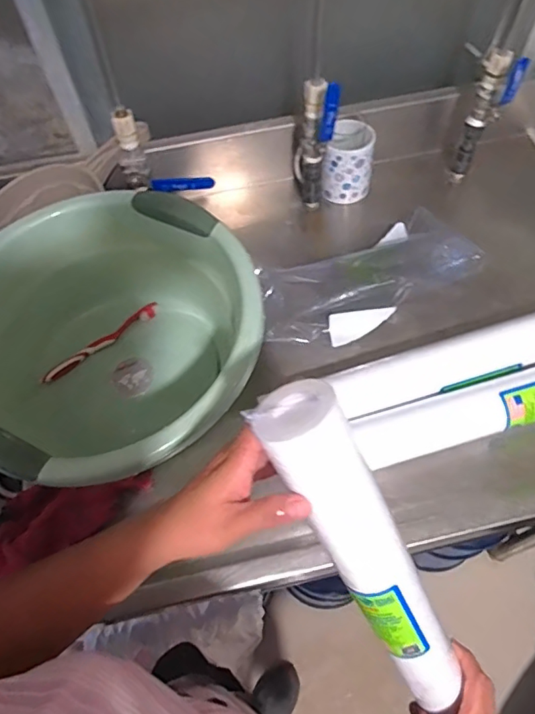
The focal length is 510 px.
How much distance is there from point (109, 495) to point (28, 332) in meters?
0.250

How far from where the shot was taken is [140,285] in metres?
0.710

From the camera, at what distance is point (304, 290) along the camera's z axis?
712mm

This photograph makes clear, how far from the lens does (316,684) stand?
1.247 meters

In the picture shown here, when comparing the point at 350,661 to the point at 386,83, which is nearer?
the point at 386,83

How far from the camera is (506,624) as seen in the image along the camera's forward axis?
1250mm

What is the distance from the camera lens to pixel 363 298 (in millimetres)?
692

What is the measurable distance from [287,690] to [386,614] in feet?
3.237

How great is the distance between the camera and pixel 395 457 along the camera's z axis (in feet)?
1.920

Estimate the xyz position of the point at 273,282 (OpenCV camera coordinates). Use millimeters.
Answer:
(8, -106, 725)

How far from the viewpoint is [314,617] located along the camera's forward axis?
127.4cm

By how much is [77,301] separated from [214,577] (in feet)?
1.299

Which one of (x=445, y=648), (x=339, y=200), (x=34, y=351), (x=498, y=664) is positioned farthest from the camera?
(x=498, y=664)

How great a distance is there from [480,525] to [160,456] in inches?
14.08

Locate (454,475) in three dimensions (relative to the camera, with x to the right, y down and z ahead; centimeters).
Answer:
(22.9, 14.5, 62.3)

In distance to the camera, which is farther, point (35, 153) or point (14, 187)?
point (35, 153)

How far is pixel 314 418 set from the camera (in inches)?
12.59

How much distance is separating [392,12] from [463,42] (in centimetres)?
20.0

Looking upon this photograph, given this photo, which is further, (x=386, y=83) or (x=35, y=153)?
(x=386, y=83)

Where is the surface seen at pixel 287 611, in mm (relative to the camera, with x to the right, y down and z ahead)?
(50, 646, 1295)

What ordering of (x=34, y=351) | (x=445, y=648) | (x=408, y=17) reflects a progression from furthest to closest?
(x=408, y=17) > (x=34, y=351) > (x=445, y=648)

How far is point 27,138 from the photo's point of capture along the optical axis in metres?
0.877

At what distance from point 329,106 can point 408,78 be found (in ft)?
1.724
